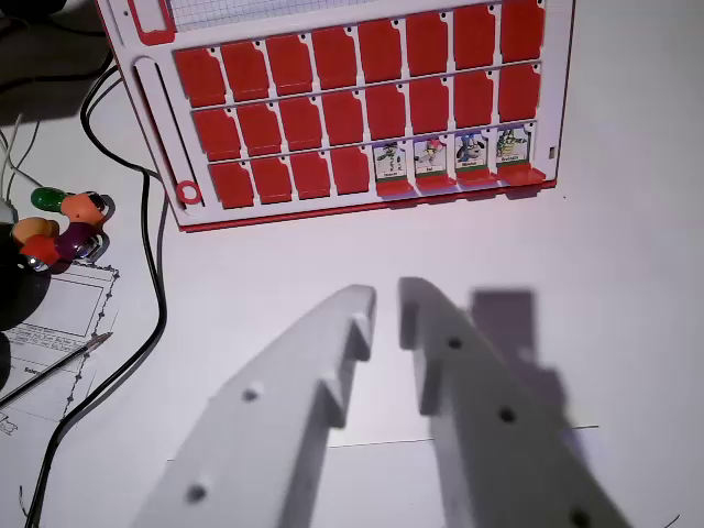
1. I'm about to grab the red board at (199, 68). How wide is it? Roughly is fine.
3 centimetres
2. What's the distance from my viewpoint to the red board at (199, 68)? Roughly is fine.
26 centimetres
